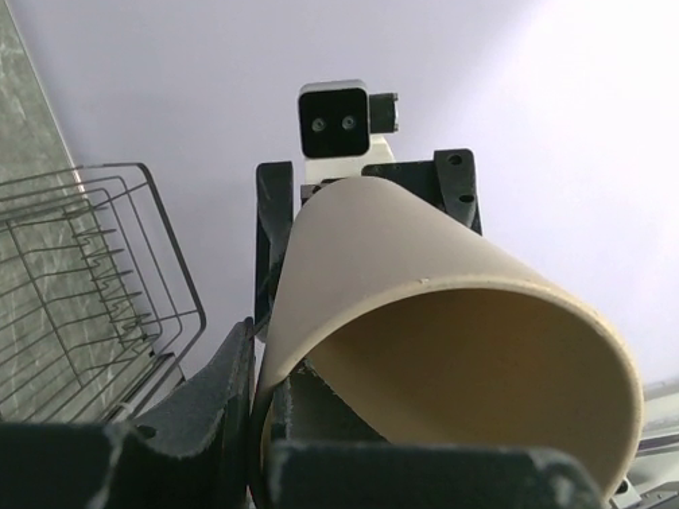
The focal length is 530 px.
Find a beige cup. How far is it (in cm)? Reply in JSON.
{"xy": [438, 337], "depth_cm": 19.2}
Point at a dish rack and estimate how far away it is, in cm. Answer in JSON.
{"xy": [31, 298], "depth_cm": 60.5}
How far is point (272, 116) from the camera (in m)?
0.755
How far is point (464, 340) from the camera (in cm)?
17.9
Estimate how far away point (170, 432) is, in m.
0.075
